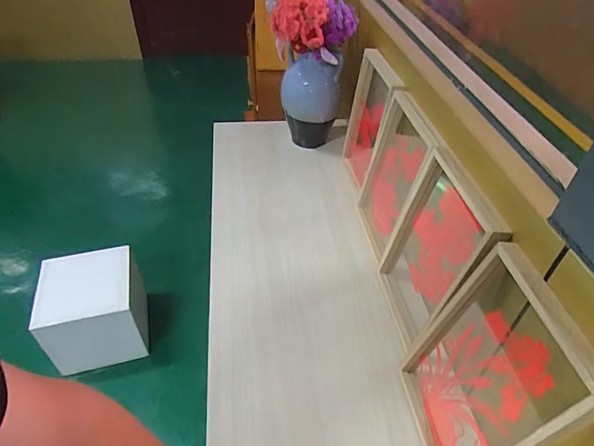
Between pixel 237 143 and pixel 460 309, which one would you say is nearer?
pixel 460 309

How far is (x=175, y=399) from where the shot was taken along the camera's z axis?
4.925 feet

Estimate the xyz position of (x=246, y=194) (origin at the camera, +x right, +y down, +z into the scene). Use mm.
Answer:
(-140, -78, 1176)

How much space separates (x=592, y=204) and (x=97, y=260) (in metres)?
1.523

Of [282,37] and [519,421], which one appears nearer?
[519,421]

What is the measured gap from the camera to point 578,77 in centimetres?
152.2

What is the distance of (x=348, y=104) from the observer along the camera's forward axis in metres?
1.237

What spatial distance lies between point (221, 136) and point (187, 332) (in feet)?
2.681

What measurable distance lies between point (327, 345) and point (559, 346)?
40.3 cm

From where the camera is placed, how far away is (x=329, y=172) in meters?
1.187

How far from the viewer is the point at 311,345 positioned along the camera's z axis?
0.761 meters

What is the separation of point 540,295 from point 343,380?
372 mm

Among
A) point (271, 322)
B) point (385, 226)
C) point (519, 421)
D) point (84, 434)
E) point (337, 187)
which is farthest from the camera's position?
point (337, 187)

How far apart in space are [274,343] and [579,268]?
486 millimetres

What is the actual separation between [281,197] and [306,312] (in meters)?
0.465

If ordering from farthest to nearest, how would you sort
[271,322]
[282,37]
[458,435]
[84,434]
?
[282,37], [271,322], [458,435], [84,434]

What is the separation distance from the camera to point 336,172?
3.859ft

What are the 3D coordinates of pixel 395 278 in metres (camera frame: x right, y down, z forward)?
(0.197, 0.111, 0.855)

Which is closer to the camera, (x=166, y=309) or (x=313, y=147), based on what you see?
(x=313, y=147)

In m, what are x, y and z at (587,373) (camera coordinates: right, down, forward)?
(0.271, 0.140, 0.399)

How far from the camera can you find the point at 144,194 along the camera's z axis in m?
2.528

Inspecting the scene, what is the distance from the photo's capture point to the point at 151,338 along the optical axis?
1.654 m

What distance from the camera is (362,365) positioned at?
2.420ft
